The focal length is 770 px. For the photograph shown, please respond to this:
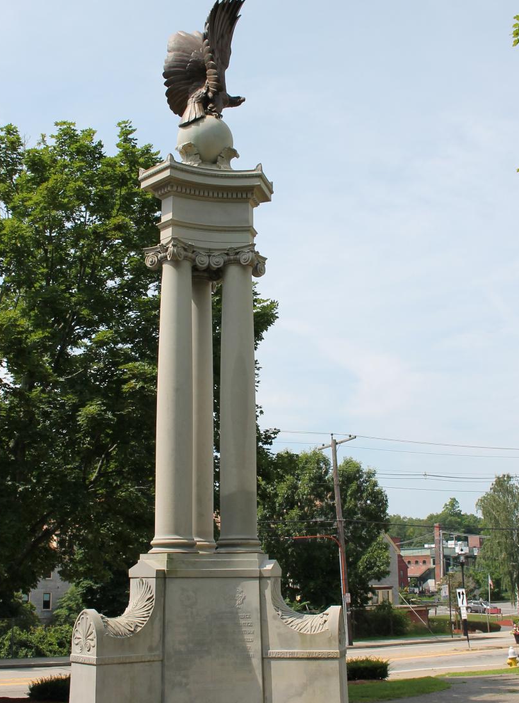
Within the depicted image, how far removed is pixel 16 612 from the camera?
4382 centimetres

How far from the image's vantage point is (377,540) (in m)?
50.7

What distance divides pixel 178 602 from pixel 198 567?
0.55 m

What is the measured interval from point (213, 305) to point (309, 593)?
33.6m

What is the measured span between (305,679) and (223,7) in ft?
36.4

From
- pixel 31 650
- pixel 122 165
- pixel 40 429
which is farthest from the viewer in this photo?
pixel 31 650

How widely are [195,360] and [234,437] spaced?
74.6 inches

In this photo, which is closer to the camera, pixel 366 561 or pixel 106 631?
pixel 106 631

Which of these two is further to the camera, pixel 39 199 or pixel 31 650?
pixel 31 650

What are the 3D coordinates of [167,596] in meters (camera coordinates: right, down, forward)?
(-1.29, 3.45, 10.73)

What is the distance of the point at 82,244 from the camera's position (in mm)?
18760

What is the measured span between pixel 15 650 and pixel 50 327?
33.7 meters

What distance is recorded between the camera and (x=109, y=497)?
17.4 meters

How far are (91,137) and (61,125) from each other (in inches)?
41.4

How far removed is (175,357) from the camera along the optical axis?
11797 mm

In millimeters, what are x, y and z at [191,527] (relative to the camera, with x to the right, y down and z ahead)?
(-1019, 2651, 11533)

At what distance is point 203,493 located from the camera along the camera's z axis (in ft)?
41.1

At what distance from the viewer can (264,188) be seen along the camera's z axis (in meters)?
13.0

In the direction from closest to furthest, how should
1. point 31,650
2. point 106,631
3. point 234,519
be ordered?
point 106,631 < point 234,519 < point 31,650

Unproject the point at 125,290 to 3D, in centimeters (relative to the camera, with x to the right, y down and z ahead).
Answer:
(-329, -150, 1888)

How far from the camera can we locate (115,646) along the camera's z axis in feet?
31.9

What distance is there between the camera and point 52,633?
4638cm

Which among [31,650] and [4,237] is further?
[31,650]
